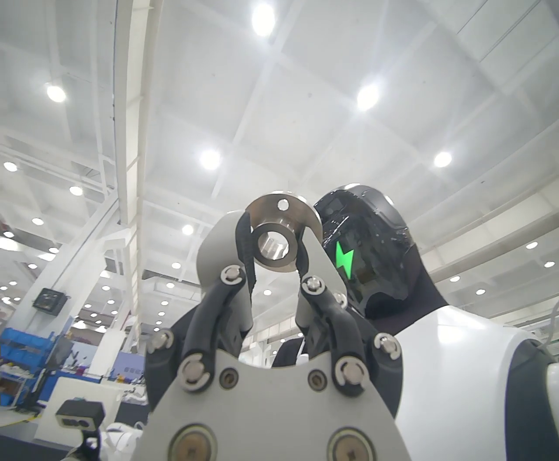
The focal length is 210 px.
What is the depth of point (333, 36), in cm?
379.6
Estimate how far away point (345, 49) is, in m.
3.93
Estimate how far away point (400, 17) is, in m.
3.48
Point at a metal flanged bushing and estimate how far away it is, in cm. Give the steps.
Position in the image: (280, 215)
Edge pixels: (279, 191), (293, 270)
Size in the image = sqrt((293 - 279)^2 + (270 - 191)^2) = 80 px
True size: about 5.4 cm
Depth = focal length * true size / size in the image = 210 * 5.4 / 80 = 14.2 cm
